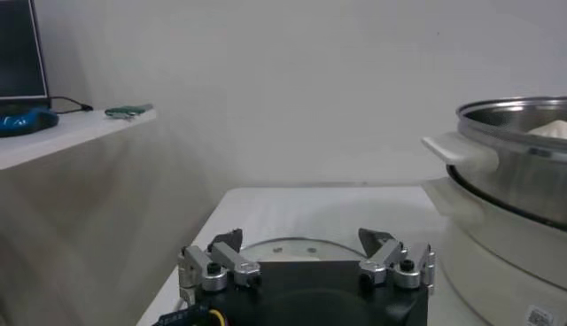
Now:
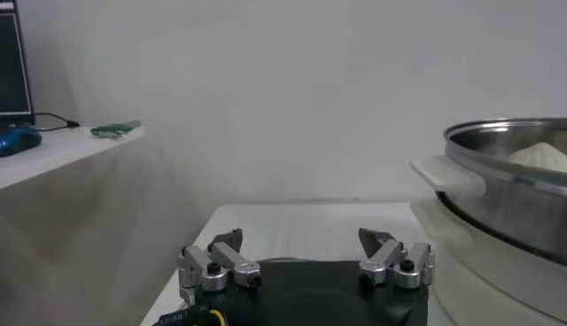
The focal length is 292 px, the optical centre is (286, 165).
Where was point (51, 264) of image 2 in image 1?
[69, 245]
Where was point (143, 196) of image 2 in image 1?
[155, 179]
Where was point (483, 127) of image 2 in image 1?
[498, 106]
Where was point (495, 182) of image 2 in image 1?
[509, 155]
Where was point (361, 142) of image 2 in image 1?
[372, 125]
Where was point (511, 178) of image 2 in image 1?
[526, 150]
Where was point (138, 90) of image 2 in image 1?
[149, 74]
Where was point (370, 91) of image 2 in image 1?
[381, 73]
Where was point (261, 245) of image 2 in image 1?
[269, 229]
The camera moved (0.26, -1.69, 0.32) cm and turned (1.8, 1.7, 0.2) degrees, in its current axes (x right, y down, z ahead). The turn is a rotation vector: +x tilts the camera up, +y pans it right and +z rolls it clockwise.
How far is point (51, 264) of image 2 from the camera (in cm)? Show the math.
Same point in image 1: (69, 245)
Lens distortion: small
Without the rotation = (69, 245) rotated by (-1.8, -1.7, -0.2) degrees = (53, 258)
Parallax in y = 258 − 264 = -6 px, too small to triangulate
Depth by eye ≈ 83.0 cm
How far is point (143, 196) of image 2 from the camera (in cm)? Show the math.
Same point in image 1: (155, 179)
Lens distortion: small
Without the rotation = (155, 179) rotated by (-1.8, -1.7, -0.2) degrees = (144, 189)
Parallax in y = 189 − 196 = -7 px, too small to triangulate
Depth by eye ≈ 74.0 cm
